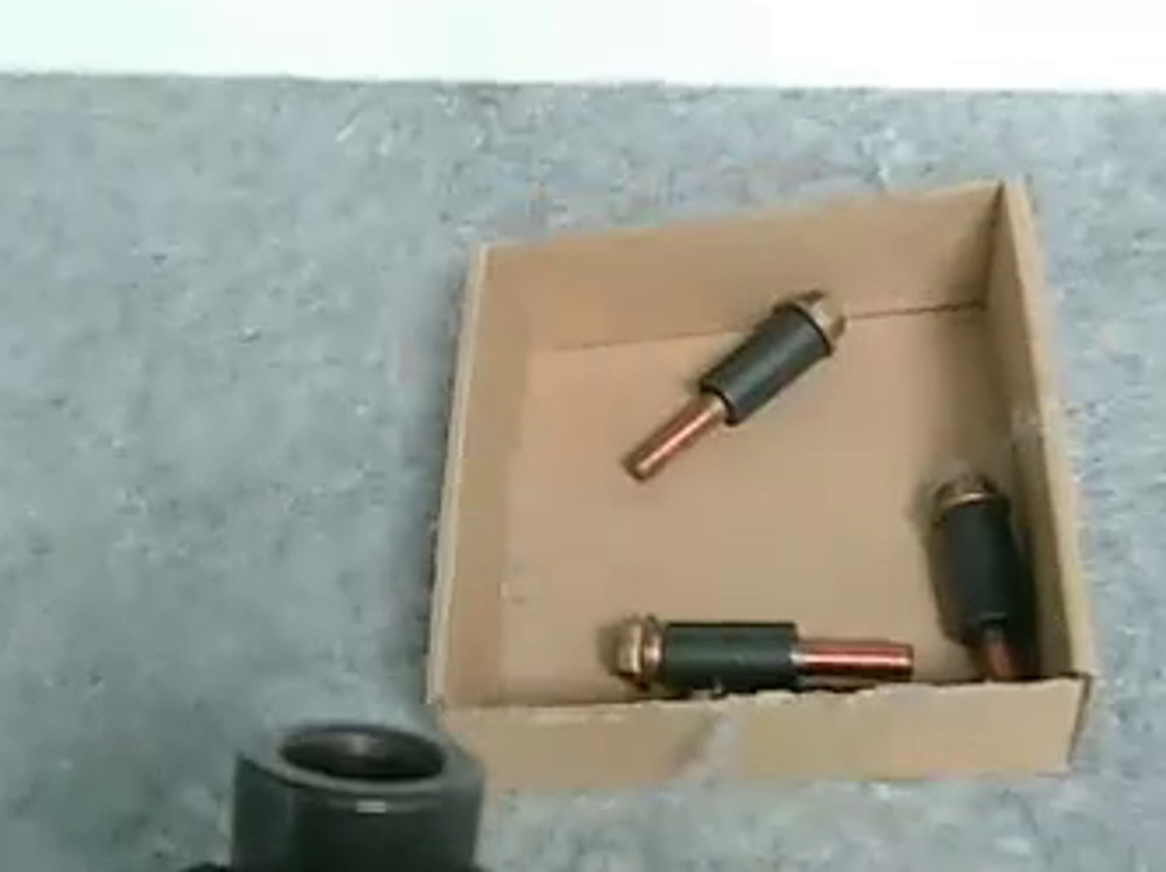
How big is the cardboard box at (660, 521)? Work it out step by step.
True size ≈ 15.2 cm
Opposite edges: (438, 549), (1070, 470)
Size in pixels = √((1070 − 438)² + (549 − 470)²) = 637 px
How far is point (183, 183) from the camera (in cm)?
57.4
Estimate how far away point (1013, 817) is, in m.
0.381
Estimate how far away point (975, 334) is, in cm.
45.0
